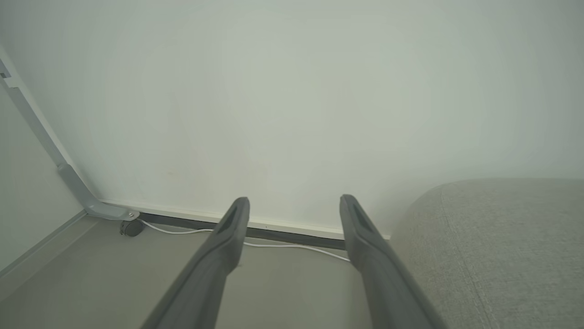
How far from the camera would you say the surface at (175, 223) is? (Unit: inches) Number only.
30.1
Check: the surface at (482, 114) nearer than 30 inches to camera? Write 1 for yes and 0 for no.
1
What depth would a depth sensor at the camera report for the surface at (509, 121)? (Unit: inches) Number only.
14.3
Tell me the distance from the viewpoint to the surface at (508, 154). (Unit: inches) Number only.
15.5
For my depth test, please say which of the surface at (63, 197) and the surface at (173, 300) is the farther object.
surface at (63, 197)
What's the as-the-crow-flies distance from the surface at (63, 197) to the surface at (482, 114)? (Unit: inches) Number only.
44.1
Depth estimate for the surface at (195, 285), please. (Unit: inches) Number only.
2.6
